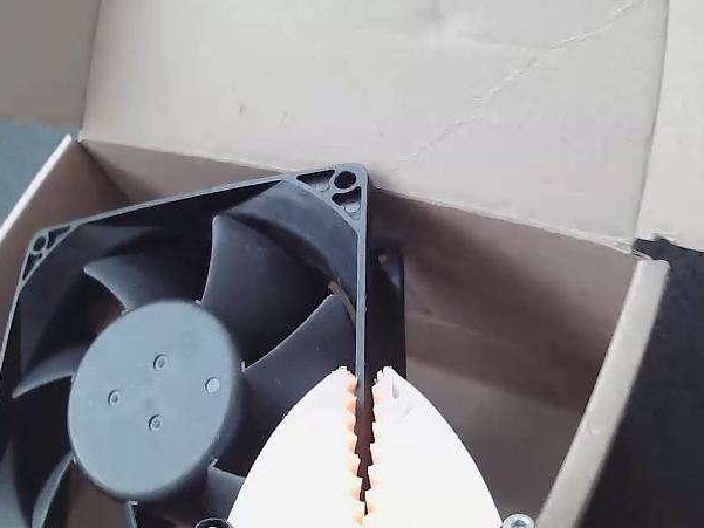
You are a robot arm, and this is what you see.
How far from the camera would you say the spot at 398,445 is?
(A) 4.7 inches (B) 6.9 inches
A
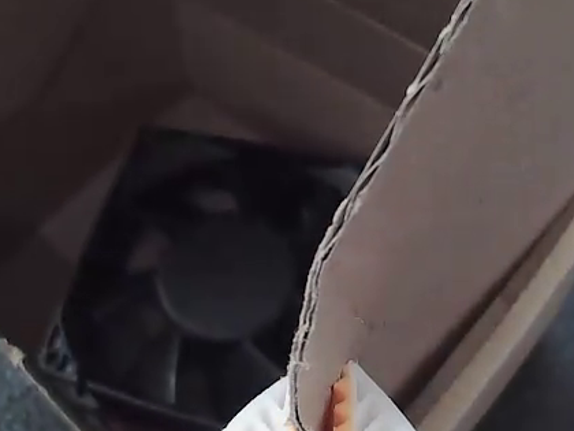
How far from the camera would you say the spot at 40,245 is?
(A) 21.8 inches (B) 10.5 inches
B
